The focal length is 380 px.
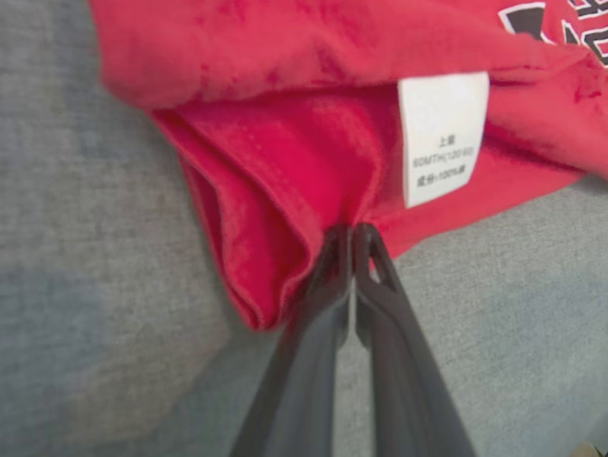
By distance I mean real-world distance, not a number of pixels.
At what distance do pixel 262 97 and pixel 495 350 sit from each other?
12.7cm

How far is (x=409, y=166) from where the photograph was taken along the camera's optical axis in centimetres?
9.1

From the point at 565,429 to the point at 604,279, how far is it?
0.272 ft

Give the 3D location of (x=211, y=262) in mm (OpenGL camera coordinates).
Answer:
(-21, -8, -88)

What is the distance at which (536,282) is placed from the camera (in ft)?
0.508

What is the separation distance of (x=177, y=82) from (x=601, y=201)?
226mm

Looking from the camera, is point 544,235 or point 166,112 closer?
point 166,112

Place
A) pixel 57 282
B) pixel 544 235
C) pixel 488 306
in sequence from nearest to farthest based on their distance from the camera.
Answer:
pixel 57 282 → pixel 488 306 → pixel 544 235

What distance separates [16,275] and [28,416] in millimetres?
26

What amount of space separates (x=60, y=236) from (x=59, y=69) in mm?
33

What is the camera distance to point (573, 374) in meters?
0.177

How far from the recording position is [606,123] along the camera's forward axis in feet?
0.532

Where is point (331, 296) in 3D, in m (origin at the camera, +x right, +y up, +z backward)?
(0.006, -0.014, -0.078)

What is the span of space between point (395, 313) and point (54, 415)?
0.219 ft

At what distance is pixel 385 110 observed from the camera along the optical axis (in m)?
0.095

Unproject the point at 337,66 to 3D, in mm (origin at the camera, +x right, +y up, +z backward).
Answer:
(7, 35, -79)

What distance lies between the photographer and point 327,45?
0.076 metres

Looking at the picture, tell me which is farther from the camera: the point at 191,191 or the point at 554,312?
the point at 554,312

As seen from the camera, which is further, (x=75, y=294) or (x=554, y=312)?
(x=554, y=312)

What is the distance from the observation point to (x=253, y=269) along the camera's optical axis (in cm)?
9.0

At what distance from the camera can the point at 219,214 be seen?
0.289 feet

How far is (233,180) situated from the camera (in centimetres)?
8.6

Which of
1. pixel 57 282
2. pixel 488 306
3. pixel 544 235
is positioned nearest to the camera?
pixel 57 282
